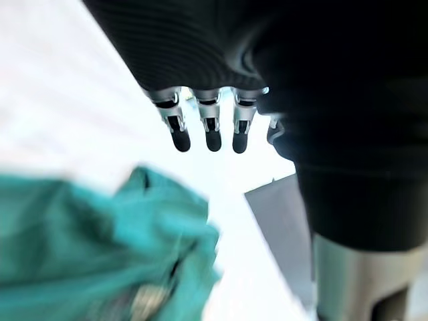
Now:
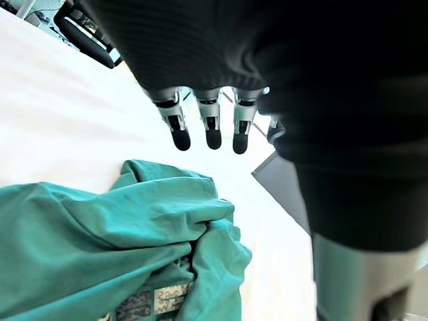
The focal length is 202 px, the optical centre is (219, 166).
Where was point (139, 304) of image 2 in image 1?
[118, 305]
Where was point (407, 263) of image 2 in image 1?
on the gripper
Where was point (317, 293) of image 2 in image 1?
on the gripper
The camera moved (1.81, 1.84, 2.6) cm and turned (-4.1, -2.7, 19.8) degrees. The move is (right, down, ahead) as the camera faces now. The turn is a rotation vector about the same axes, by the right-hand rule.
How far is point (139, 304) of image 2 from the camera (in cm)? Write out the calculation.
Same point in image 1: (118, 305)
Lens distortion: small
With the camera's turn undone = (118, 305) rotated by (4.1, 2.7, -19.8) degrees = (181, 305)
Disparity in x = 181 - 139 = 42 px
Pixels from centre = 181 - 219 = -38 px
Depth = (focal length * move right - pixels from centre * move ahead) / disparity = (202 * 1.81 - (-38) * 2.6) / 42 = (365.62 - (-98.8)) / 42 = 464.42 / 42 = 11.1 cm
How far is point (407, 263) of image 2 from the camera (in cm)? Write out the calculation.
Same point in image 1: it moves with the camera, so can't triangulate
Depth ≈ 5.1 cm
